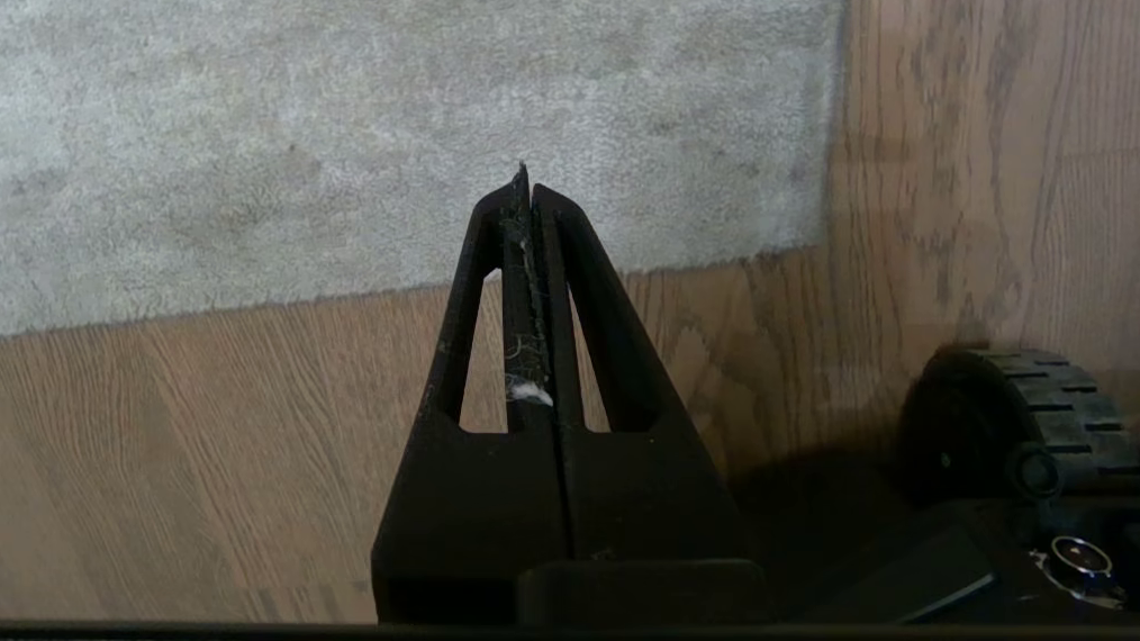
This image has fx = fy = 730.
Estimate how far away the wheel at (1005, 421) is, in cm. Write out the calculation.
Physical size ≈ 13.5 cm
Edges: (899, 427), (1118, 416)
Size in pixels = √((1118 − 899)² + (427 − 416)²) = 219 px
Depth = focal length × physical size ÷ size in pixels = 730 × 13.5 ÷ 219 = 45.0 cm
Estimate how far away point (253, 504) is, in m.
0.61
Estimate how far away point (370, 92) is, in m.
0.45
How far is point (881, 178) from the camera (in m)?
0.47
